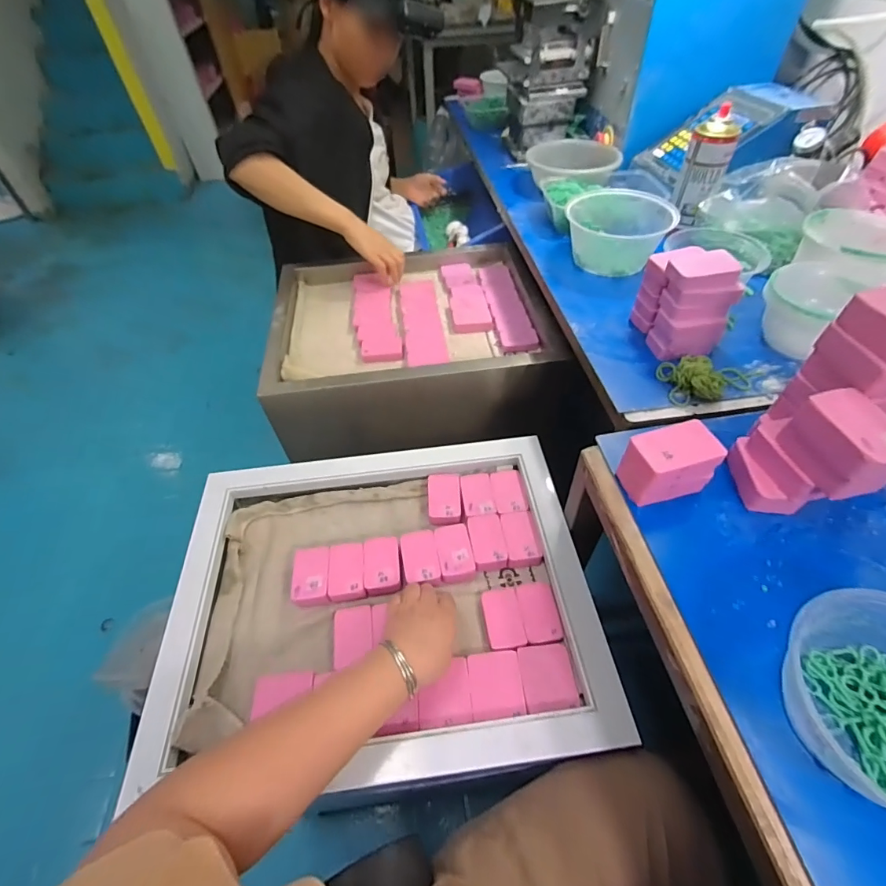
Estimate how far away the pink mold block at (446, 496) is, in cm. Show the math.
Edge pixels: (444, 474), (444, 525)
Actual size ≈ 7.5 cm
Size in the image = 525 − 474 = 51 px
Focal length ≈ 440 px
Depth = focal length × actual size / size in the image = 440 × 7.5 / 51 = 64.7 cm
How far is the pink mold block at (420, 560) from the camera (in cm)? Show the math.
Edge pixels: (416, 531), (423, 583)
Actual size ≈ 7.1 cm
Size in the image = √((423 − 416)² + (583 − 531)²) = 52 px
Depth = focal length × actual size / size in the image = 440 × 7.1 / 52 = 60.1 cm
